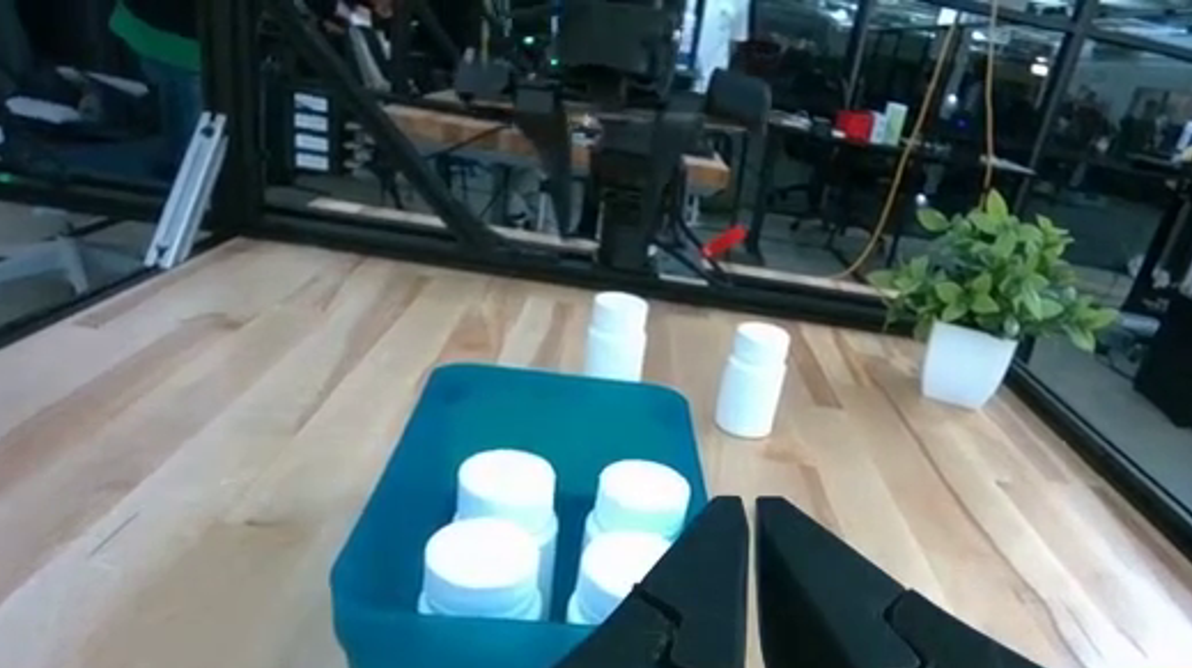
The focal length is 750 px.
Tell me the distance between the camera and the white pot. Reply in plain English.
I'd say 59.1 centimeters.
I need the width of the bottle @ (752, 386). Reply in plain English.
Something like 3.8 centimeters.
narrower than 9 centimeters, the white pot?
Yes.
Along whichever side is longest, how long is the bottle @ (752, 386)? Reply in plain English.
I'd guess 7.6 centimeters.
